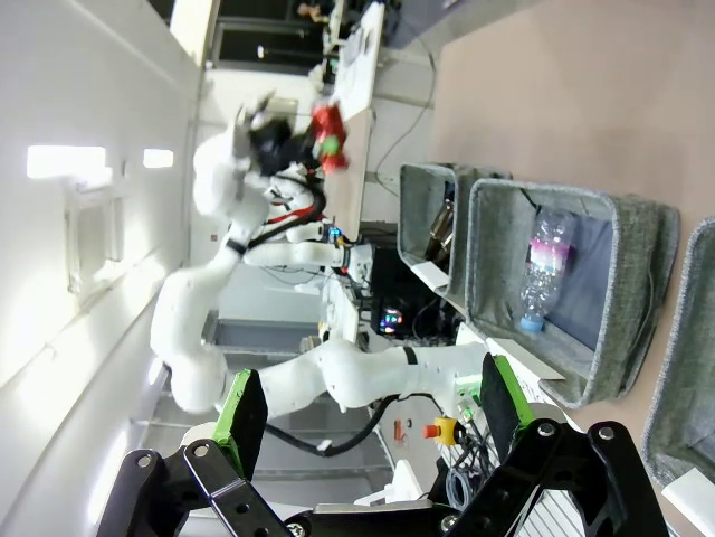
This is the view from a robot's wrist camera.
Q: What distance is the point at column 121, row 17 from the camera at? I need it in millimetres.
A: 2355 millimetres.
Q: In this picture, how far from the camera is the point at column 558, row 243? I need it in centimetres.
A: 51.1 centimetres.
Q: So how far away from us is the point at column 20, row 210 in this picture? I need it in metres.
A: 1.619 metres.
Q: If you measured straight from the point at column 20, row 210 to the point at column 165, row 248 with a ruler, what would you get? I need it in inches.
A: 107.7 inches.
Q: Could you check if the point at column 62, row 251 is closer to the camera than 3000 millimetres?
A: Yes.
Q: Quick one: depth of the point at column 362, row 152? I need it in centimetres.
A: 181.3 centimetres.
